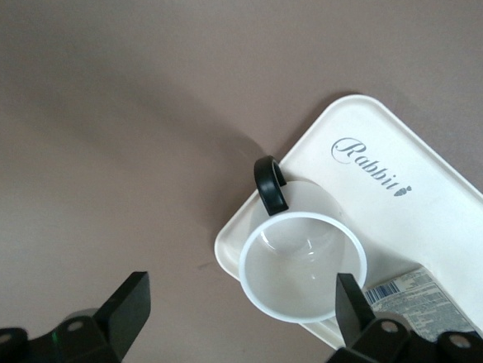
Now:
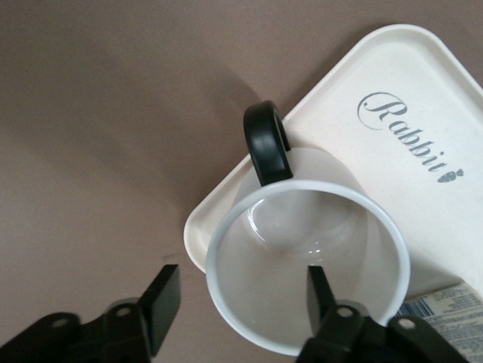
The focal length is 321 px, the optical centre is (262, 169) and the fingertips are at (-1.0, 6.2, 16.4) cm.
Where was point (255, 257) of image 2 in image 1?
[269, 261]
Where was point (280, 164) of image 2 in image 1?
[280, 201]
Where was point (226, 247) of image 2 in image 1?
[250, 258]
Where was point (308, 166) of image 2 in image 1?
[299, 199]
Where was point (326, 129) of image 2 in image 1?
[310, 166]
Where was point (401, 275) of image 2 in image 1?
[361, 270]
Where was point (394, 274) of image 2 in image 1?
[358, 269]
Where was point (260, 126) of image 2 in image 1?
[264, 177]
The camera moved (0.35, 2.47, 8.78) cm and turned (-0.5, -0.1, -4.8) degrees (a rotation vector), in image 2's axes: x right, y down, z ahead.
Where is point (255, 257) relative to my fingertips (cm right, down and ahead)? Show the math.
In image 1: (269, 261)
Lens distortion: small
Corrected for the turn = (269, 261) rotated by (0.5, 0.1, 4.8) degrees = (262, 258)
Shift in x = 262 − 255 = 7 px, too small to triangulate
Depth ≈ 21.5 cm
Right of the camera = (x − centre x) × depth / focal length = (255 − 262) × 21.5 / 321 = -0.5 cm
Down from the camera = (y − centre y) × depth / focal length = (257 − 169) × 21.5 / 321 = 5.9 cm
Offset = (right, down, depth) − fingertips = (-0.5, 5.9, 21.5) − (-1.0, 6.2, 16.4) = (0.5, -0.3, 5.1) cm
Between the fingers? no
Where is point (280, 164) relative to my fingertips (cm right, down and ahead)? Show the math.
In image 1: (280, 201)
Lens distortion: small
Corrected for the turn = (280, 201) rotated by (0.5, 0.1, 4.8) degrees = (278, 200)
Shift in y = 200 − 164 = 36 px
Pixels from centre = 200 − 169 = 31 px
Depth = (focal length × move down − pixels from centre × move ahead) / shift = (321 × 2.47 − 31 × 8.78) / 36 = (792.87 − 272.18) / 36 = 520.69 / 36 = 14.5 cm
Right of the camera = (x − centre x) × depth / focal length = (280 − 262) × 14.5 / 321 = 0.8 cm
Down from the camera = (y − centre y) × depth / focal length = (164 − 169) × 14.5 / 321 = -0.2 cm
Offset = (right, down, depth) − fingertips = (0.8, -0.2, 14.5) − (-1.0, 6.2, 16.4) = (1.8, -6.4, -1.9) cm
Between the fingers? no
